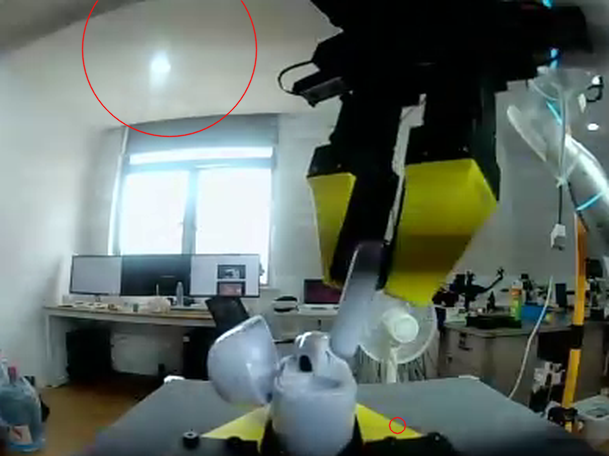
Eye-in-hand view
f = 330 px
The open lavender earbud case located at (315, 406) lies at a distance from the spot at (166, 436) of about 0.41 metres.
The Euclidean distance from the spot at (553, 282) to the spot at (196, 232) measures 3.44 metres.
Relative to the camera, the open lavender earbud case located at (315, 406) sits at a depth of 0.08 metres.
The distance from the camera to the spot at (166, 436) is 0.35 metres.
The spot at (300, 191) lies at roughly 2.86 metres from the camera.
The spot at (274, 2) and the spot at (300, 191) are 1.62 metres apart.
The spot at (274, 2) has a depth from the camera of 1.63 metres.
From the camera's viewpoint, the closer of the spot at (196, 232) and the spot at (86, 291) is the spot at (86, 291).
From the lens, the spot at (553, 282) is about 2.50 metres away.
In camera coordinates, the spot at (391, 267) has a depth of 0.08 metres.
